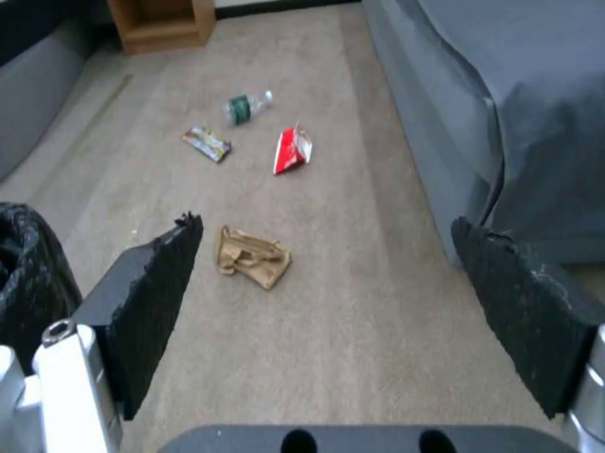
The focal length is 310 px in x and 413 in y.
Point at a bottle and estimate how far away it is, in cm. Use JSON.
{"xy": [242, 107], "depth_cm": 99.3}
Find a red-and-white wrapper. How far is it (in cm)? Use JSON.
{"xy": [295, 145], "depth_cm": 86.2}
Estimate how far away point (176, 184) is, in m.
0.862
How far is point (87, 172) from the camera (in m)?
0.936
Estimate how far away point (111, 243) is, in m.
0.741
